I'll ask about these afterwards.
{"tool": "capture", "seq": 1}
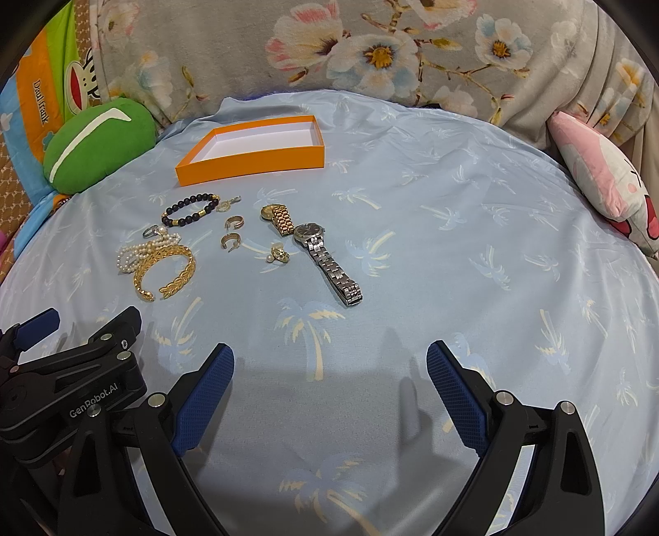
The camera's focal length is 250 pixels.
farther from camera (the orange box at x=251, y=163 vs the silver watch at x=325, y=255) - the orange box
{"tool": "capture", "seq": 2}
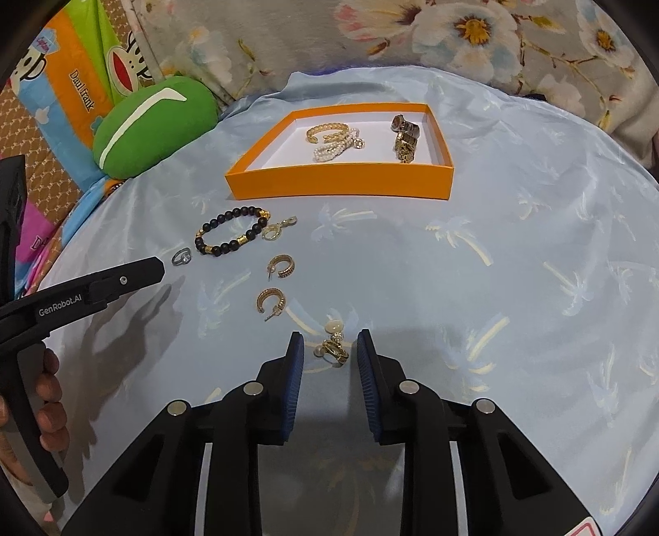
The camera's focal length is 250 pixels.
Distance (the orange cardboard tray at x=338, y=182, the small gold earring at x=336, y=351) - 139 mm
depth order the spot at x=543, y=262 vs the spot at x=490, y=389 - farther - the spot at x=543, y=262
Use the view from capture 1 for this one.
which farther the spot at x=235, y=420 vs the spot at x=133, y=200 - the spot at x=133, y=200
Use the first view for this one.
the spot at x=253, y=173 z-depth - 306 mm
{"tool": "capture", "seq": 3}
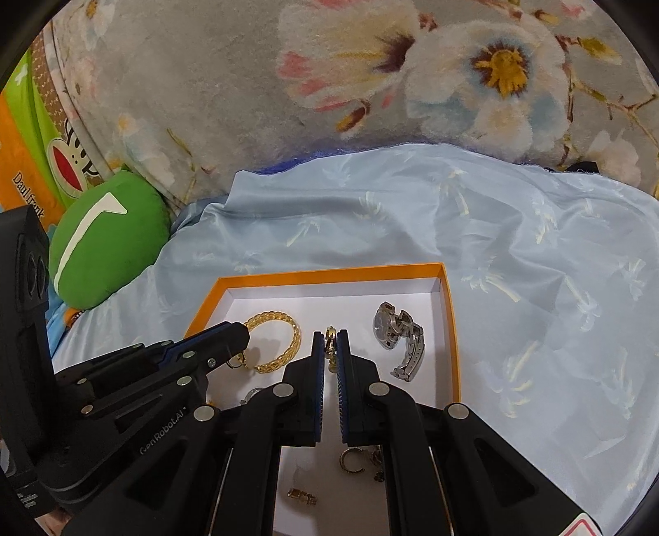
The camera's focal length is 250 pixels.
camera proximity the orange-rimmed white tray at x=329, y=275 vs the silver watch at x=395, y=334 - the silver watch
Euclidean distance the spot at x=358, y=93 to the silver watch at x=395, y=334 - 263 mm
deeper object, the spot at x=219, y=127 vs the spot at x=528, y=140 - the spot at x=219, y=127
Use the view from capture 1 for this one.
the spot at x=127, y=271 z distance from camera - 181 mm
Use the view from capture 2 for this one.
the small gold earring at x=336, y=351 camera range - 128 mm
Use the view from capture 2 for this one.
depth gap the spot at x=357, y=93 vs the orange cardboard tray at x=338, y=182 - 162 mm
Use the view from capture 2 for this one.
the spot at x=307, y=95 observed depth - 403 mm
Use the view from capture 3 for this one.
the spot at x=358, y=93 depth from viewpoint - 240 mm
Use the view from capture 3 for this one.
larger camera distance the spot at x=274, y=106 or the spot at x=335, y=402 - the spot at x=274, y=106
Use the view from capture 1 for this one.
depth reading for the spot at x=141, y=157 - 413 mm
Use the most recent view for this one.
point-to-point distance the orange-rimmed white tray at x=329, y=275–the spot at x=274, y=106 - 244 mm
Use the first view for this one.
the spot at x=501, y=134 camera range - 465 mm
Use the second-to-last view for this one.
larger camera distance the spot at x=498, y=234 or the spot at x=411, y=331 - the spot at x=498, y=234
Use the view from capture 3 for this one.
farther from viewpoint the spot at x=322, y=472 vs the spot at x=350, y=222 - the spot at x=350, y=222
